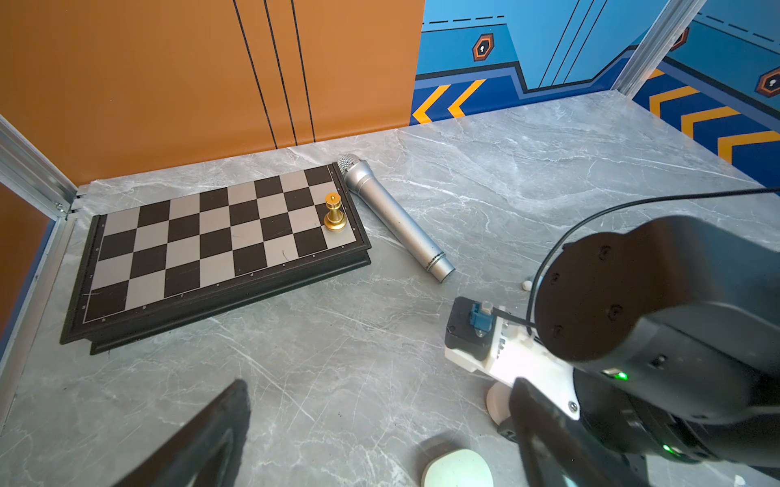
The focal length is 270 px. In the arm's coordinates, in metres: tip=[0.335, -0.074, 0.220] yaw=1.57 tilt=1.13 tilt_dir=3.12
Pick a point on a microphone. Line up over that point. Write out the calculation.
Microphone: pixel (396, 215)
Spot straight below the gripper: (368, 441)
Gap right in the picture ~ 0.033 m
Gap up in the picture ~ 0.235 m
Picture right, in the arm's axes = (cos(yaw), sin(yaw)) = (cos(1.57), sin(1.57)) = (0.001, 1.000)
Picture up, in the arm's axes = (-sin(yaw), cos(yaw)) = (-1.000, 0.001)
Move = gap right * picture right + gap up * picture up = 0.033 * (0.001, 1.000) + 0.235 * (-1.000, 0.001) = (-0.235, 0.033) m
Goal = tip + move = (0.335, -0.074) + (-0.235, 0.033) = (0.100, -0.041) m
Length of the move = sqrt((-0.235)**2 + 0.033**2) = 0.237 m
Lined up before the move (within 0.02 m)? 0.237 >= 0.02, so no
